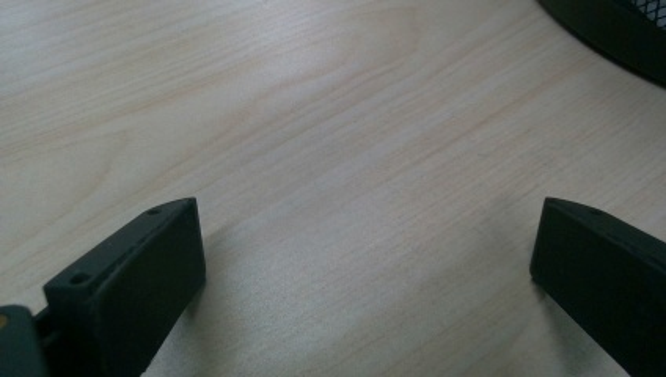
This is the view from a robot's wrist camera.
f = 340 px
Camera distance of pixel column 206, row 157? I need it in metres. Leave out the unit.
0.145
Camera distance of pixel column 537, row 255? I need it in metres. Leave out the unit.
0.094
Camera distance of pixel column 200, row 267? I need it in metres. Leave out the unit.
0.093
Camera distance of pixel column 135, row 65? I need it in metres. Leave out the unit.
0.168
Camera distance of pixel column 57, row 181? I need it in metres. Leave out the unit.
0.141
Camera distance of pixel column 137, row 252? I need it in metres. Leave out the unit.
0.067
